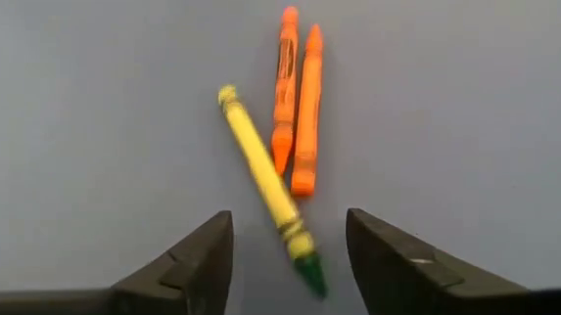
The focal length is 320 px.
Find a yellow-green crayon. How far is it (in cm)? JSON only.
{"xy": [295, 234], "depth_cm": 11.0}
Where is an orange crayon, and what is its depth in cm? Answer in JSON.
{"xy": [305, 148], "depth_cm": 12.4}
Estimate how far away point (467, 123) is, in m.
0.14
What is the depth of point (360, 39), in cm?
16.3
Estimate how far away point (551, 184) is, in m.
0.12
